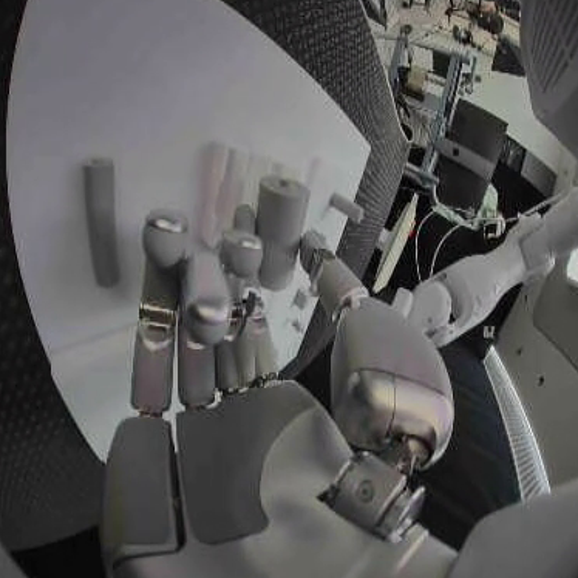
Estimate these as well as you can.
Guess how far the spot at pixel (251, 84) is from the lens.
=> The depth is 10.3cm.
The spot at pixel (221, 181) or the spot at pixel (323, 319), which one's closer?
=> Should be the spot at pixel (221, 181).
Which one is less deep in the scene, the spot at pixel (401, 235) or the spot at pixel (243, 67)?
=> The closer one is the spot at pixel (243, 67).
